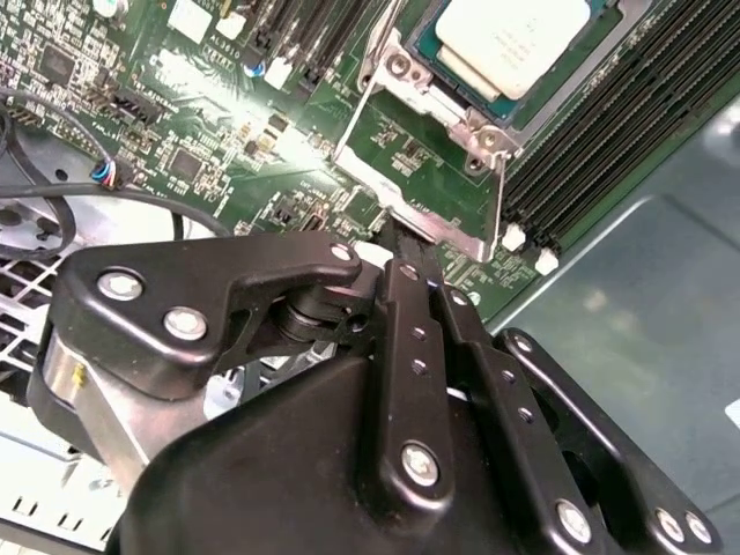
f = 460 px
(1) What is the distance between the camera and the cpu seen at <509, 43>?
Solution: About 0.162 m.
(2) The point at <180, 94>: less than 0.1 m from camera? (yes/no)
Solution: no
(3) Estimate how far from the lens the point at <69, 64> is.
Solution: It's 0.177 m away.
(4) The point at <115, 494> closer than 0.09 m to the lens? (yes/no)
Solution: no
(5) The point at <729, 372> is how far from the camera?
Solution: 0.131 m from the camera.
(6) Estimate the real-world distance between the point at <69, 64> and the cpu seen at <509, 43>.
Solution: That's roughly 0.167 m.
